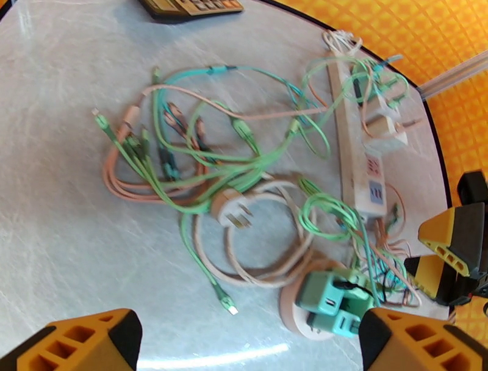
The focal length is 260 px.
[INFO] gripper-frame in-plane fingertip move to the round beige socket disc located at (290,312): 5 centimetres right / 14 centimetres down
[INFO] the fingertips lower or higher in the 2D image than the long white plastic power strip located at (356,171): Lower
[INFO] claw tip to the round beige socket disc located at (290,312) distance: 19 centimetres
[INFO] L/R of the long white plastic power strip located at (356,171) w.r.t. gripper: Right
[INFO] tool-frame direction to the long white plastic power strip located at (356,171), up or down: Down
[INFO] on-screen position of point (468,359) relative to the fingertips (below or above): Below
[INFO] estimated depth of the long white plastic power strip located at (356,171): 34 centimetres
